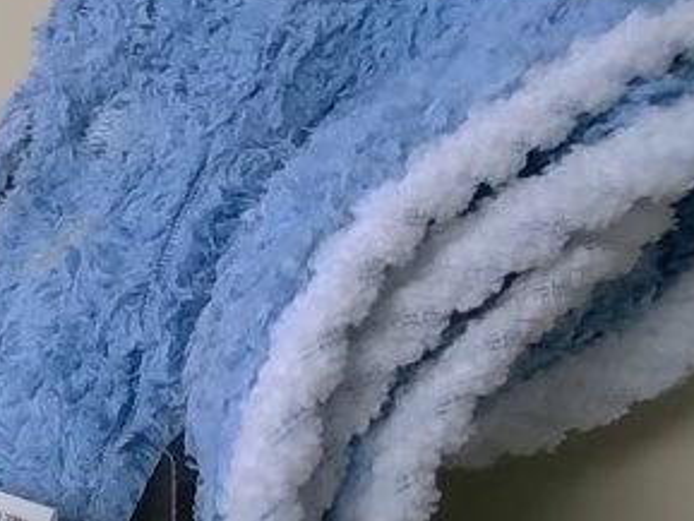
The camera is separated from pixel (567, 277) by 3.9 in.
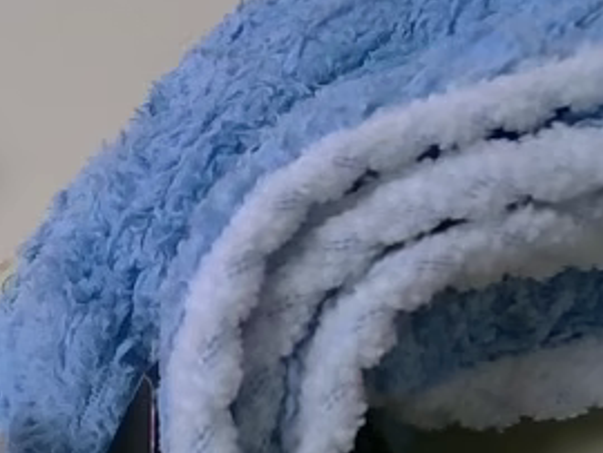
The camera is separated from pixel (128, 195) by 4.8 in.
